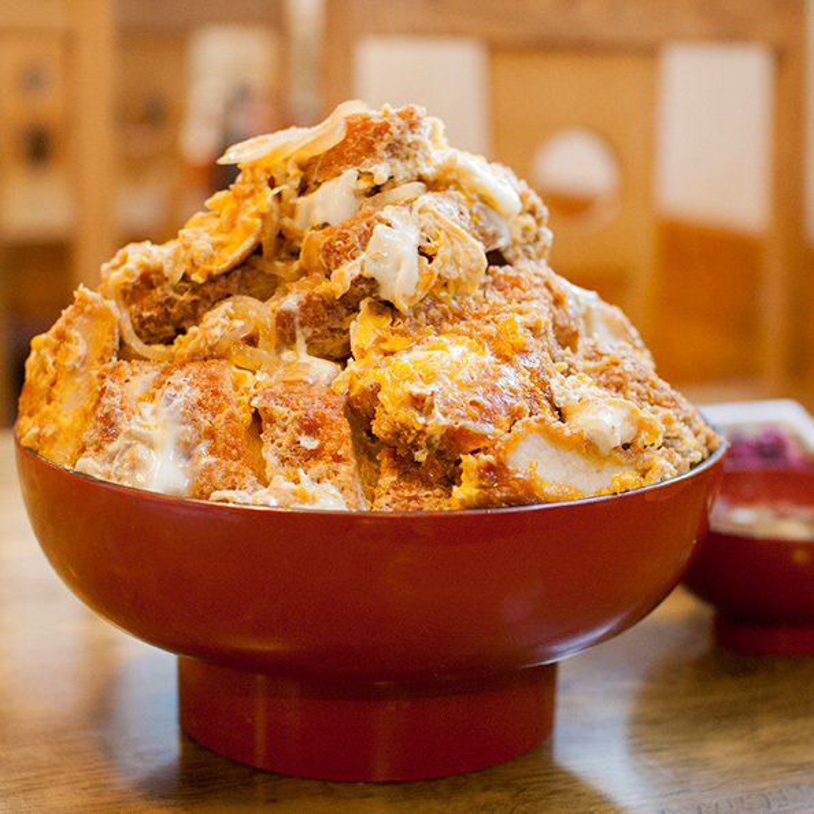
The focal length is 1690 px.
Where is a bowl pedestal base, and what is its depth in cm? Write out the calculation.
Pixel: (365, 722)
Endpoints: (181, 717), (551, 725)
Apparent span = √((551 - 181)² + (725 - 717)²) = 370 px
True span ≈ 12.0 cm
Distance from the camera = focal length × true span / apparent span = 1690 × 12.0 / 370 = 54.8 cm
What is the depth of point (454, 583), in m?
0.504
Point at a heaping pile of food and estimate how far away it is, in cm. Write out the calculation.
Pixel: (356, 344)
Endpoints: (39, 339), (647, 355)
Apparent span = √((647 - 39)² + (355 - 339)²) = 608 px
True span ≈ 19.9 cm
Distance from the camera = focal length × true span / apparent span = 1690 × 19.9 / 608 = 55.3 cm
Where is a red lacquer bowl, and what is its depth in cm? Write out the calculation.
Pixel: (367, 613)
Endpoints: (55, 569), (647, 613)
Apparent span = √((647 - 55)² + (613 - 569)²) = 594 px
True span ≈ 18.3 cm
Distance from the camera = focal length × true span / apparent span = 1690 × 18.3 / 594 = 52.1 cm
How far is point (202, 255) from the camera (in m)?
0.571
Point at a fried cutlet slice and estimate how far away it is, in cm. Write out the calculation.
Pixel: (171, 429)
Endpoints: (91, 420), (258, 441)
Apparent span = √((258 - 91)² + (441 - 420)²) = 168 px
True span ≈ 5.3 cm
Distance from the camera = focal length × true span / apparent span = 1690 × 5.3 / 168 = 53.3 cm
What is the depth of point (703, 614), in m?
0.693
